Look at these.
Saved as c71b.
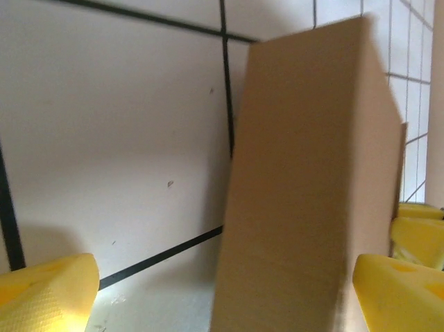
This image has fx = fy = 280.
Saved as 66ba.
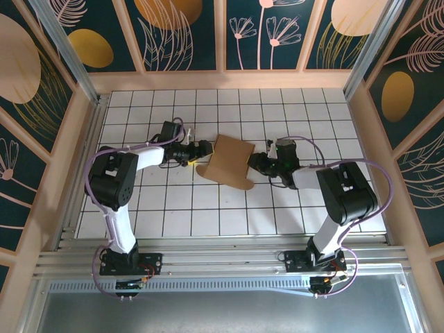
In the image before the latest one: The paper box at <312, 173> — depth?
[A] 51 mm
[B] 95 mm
B
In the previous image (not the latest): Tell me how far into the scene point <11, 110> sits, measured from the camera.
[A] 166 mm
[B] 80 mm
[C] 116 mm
B
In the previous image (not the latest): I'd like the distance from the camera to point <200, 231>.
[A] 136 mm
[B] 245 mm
A
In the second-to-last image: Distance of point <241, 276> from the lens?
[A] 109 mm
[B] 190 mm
A
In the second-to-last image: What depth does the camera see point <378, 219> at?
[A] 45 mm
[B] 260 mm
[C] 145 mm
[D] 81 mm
C
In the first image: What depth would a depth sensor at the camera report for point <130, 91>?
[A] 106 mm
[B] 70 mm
A
